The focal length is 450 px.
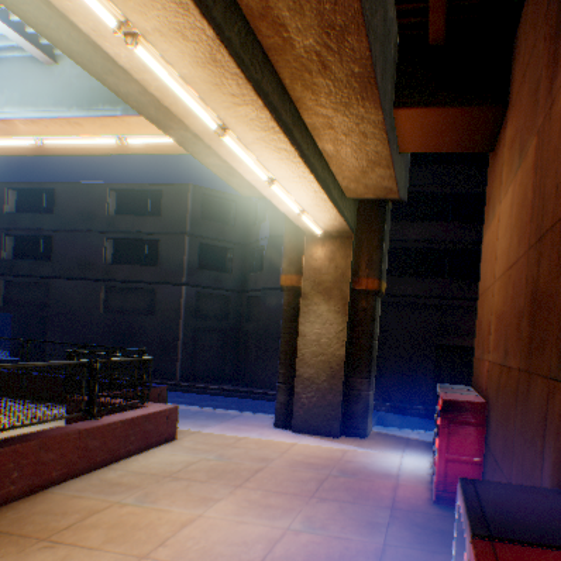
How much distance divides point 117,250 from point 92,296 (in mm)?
3333

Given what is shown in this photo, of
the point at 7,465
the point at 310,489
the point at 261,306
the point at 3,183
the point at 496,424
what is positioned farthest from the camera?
the point at 3,183

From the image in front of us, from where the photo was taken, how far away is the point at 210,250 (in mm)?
29807

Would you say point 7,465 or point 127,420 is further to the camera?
point 127,420

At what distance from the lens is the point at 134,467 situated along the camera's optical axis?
960cm

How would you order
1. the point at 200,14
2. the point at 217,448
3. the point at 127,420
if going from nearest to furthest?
the point at 200,14
the point at 127,420
the point at 217,448

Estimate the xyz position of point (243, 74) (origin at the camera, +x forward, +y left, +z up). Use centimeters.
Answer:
(608, 40, 247)

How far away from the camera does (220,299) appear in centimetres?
2948

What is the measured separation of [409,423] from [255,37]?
15.8 meters

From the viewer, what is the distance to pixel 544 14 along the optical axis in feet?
19.2

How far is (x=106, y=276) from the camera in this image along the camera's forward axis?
30.0m

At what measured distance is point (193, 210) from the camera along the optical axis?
28.9m

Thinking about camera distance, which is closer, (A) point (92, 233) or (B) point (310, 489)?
(B) point (310, 489)

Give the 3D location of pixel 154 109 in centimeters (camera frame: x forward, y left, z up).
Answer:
(882, 212, 290)

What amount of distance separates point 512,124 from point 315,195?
4.26 meters

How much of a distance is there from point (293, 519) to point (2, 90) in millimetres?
12011

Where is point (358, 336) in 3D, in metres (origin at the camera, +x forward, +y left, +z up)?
(13.64, -2.45, -1.77)

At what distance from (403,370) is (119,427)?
56.2ft

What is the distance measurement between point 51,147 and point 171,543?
37.7 ft

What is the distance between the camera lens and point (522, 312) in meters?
5.39

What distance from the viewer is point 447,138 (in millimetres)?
10221

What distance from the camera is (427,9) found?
8.91 m

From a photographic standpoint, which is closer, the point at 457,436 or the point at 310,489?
the point at 457,436
